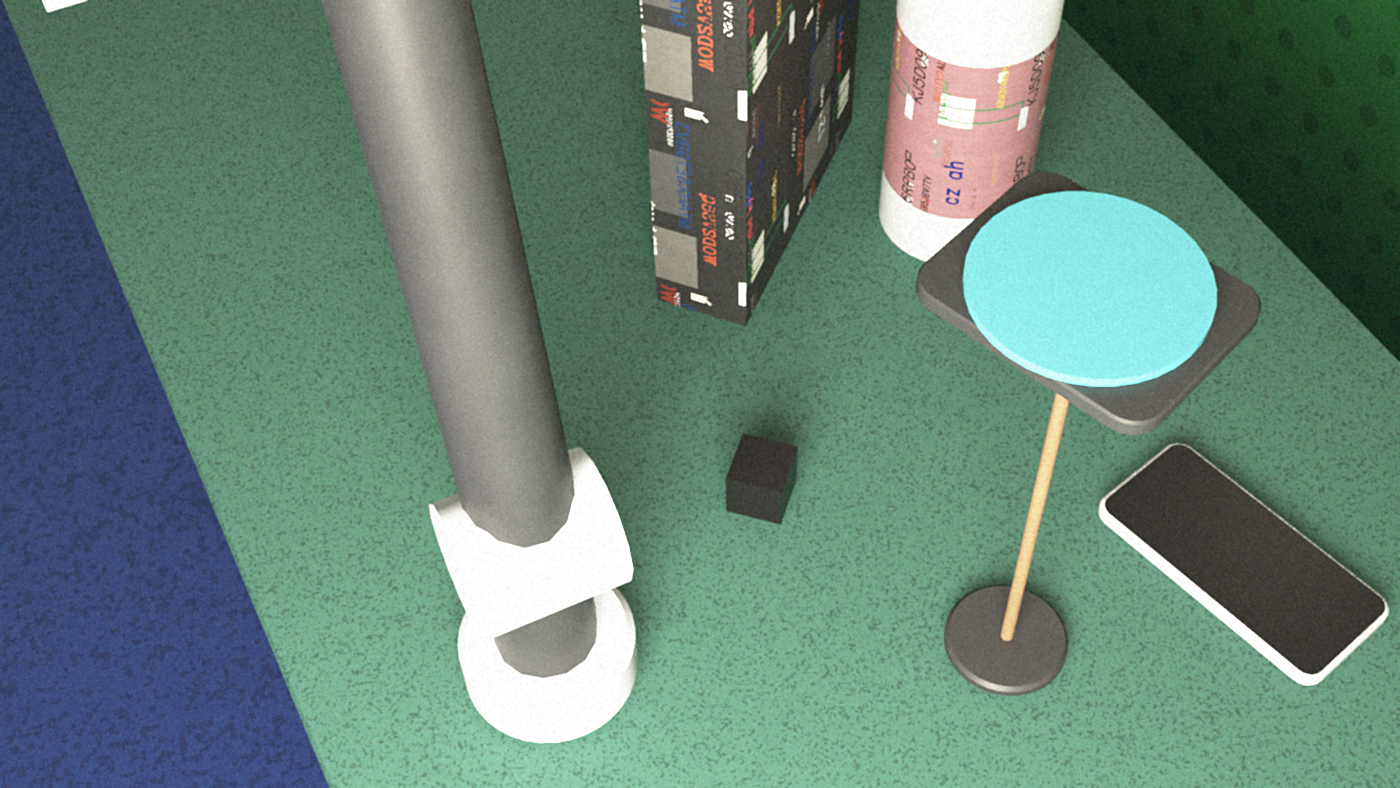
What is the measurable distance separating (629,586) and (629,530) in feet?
0.114

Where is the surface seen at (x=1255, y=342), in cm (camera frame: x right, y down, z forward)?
(31.7, -2.9, 101.2)

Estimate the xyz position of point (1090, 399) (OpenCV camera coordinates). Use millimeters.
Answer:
(143, 2, 649)

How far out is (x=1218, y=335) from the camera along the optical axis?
2.186 feet

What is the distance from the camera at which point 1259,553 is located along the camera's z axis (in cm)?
91.6

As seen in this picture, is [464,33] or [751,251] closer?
[464,33]

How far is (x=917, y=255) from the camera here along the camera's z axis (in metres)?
1.055

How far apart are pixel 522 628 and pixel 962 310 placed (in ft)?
0.876

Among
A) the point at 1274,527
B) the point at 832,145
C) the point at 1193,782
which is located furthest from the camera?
the point at 832,145

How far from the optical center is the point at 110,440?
209.4 centimetres

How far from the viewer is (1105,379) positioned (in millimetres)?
650

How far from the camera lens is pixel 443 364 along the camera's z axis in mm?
703

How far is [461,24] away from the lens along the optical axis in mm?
616

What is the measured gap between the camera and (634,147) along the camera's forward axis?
1.118 metres

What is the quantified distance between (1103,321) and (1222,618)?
0.294 m

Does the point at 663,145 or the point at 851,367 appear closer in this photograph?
the point at 663,145

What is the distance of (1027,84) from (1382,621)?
332mm
